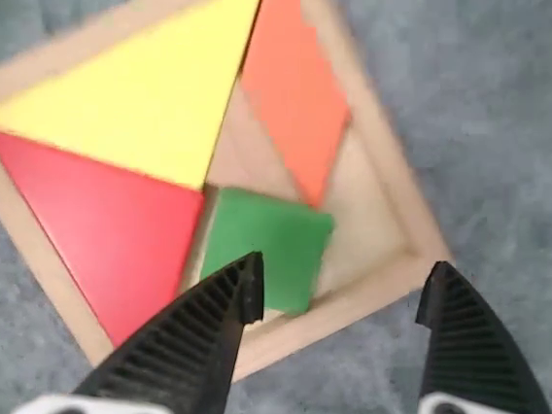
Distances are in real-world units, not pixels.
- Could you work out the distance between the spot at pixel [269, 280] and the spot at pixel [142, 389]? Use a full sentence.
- The vector from the spot at pixel [269, 280] to the spot at pixel [142, 389] has a length of 2.7 inches.
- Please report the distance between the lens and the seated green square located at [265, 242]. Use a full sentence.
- The seated green square located at [265, 242] sits 5.6 inches from the camera.
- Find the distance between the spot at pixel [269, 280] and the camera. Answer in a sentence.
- The distance from the camera to the spot at pixel [269, 280] comes out to 5.7 inches.
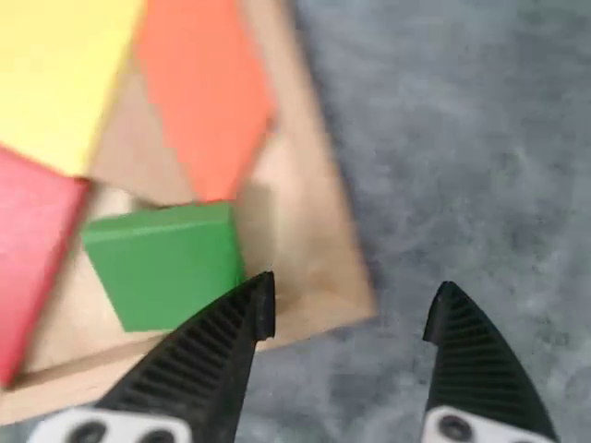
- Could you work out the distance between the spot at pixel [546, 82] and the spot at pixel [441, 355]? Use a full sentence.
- The vector from the spot at pixel [546, 82] to the spot at pixel [441, 355] has a length of 3.2 inches.
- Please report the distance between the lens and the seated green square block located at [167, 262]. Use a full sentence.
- The seated green square block located at [167, 262] sits 4.2 inches from the camera.
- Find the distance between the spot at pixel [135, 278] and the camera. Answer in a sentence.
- The distance from the camera to the spot at pixel [135, 278] comes out to 4.3 inches.
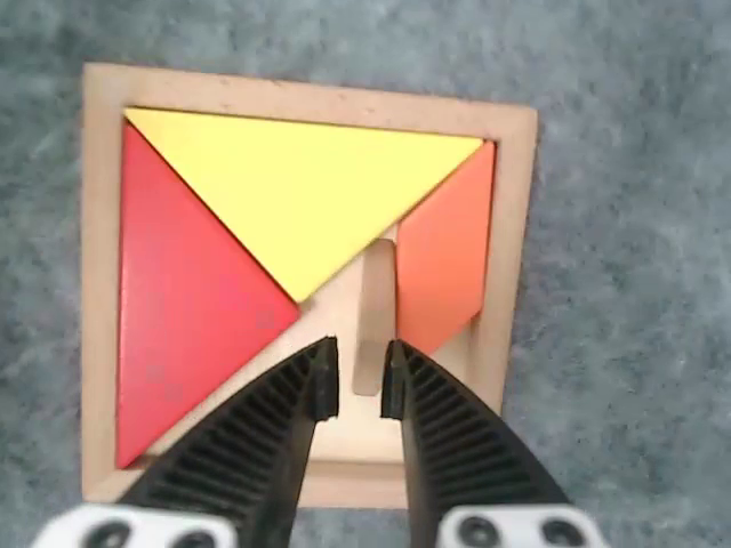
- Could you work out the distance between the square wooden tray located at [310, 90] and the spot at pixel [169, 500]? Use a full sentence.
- The vector from the square wooden tray located at [310, 90] to the spot at pixel [169, 500] has a length of 4.1 inches.
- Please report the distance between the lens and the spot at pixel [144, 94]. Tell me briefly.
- The spot at pixel [144, 94] sits 5.3 inches from the camera.
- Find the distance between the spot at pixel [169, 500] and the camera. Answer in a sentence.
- The distance from the camera to the spot at pixel [169, 500] comes out to 3.0 inches.
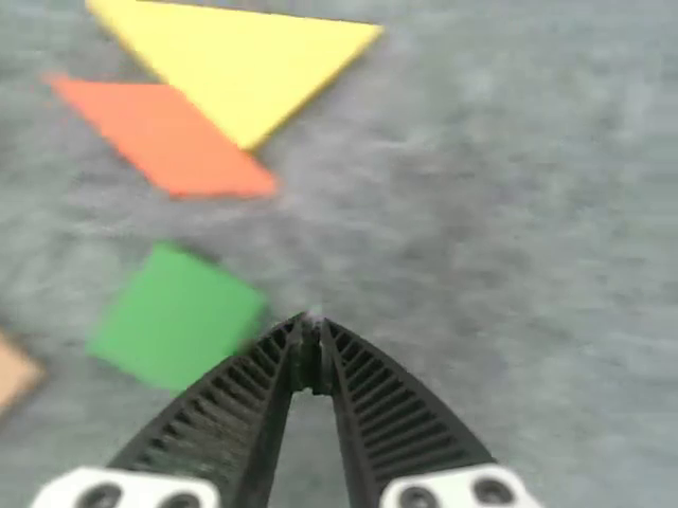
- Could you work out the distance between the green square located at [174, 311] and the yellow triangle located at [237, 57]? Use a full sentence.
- The vector from the green square located at [174, 311] to the yellow triangle located at [237, 57] has a length of 3.4 inches.
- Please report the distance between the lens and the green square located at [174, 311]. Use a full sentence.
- The green square located at [174, 311] sits 5.2 inches from the camera.
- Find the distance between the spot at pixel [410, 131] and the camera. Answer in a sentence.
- The distance from the camera to the spot at pixel [410, 131] comes out to 6.7 inches.
